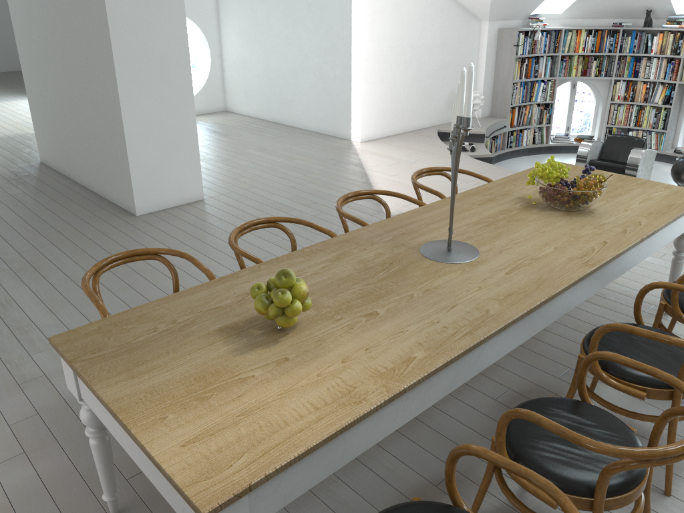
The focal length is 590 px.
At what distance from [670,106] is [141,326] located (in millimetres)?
9672

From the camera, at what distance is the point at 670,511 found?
231 cm

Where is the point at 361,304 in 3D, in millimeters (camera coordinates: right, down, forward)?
(74, 245, 2215)

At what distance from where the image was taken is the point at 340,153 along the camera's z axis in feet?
24.6

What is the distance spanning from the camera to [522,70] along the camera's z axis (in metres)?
9.46

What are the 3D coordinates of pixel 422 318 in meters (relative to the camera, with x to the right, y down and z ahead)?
(0.29, 0.28, 2.12)

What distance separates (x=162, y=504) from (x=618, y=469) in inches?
66.7

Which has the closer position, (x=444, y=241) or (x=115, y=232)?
(x=444, y=241)

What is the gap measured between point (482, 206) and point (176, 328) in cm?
184

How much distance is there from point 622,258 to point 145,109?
161 inches

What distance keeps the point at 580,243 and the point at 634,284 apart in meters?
1.68

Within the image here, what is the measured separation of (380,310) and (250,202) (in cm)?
379

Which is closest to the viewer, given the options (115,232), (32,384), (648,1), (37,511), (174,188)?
(37,511)

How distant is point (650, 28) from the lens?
921 cm

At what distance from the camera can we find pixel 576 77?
32.0 feet

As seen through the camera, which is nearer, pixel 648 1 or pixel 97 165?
pixel 97 165

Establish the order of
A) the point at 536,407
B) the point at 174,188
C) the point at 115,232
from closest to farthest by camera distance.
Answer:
the point at 536,407 < the point at 115,232 < the point at 174,188

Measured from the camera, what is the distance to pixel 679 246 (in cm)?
352

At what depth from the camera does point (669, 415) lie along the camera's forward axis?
190 cm

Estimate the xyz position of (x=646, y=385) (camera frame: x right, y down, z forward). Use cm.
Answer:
(119, 57, 231)

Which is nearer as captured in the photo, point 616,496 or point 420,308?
point 616,496

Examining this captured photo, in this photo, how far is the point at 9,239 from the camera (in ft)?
16.2

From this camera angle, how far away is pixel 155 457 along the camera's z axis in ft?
4.88
